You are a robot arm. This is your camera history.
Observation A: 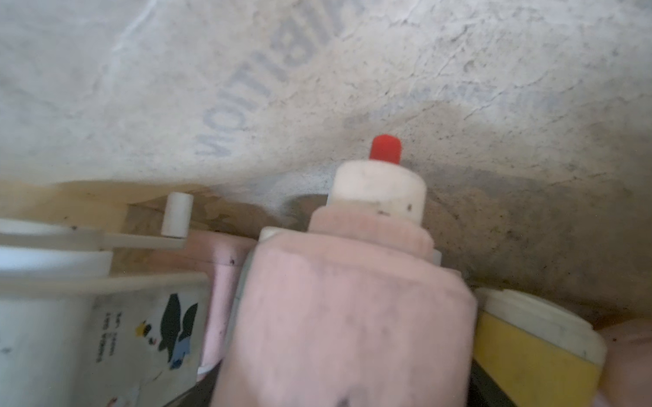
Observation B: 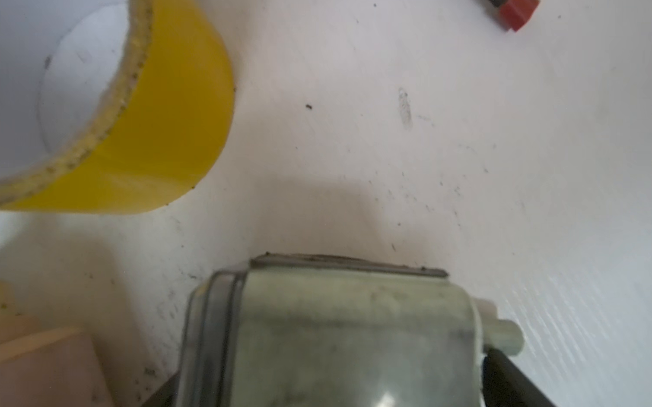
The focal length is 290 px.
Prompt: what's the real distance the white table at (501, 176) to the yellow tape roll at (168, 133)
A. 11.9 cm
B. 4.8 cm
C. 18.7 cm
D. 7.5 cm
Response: A.

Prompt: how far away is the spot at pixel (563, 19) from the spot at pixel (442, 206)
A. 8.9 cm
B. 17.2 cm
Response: A.

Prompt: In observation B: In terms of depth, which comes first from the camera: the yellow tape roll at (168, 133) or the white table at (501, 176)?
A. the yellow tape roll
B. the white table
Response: A.

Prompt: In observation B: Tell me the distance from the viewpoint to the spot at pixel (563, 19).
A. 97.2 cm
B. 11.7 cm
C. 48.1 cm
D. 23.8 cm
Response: B.

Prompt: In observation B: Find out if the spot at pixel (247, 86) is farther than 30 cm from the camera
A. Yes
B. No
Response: B.

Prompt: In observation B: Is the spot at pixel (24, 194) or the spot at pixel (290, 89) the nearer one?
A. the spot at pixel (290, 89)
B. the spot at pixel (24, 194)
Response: B.

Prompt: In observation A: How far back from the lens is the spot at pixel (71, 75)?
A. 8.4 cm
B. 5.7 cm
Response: A.

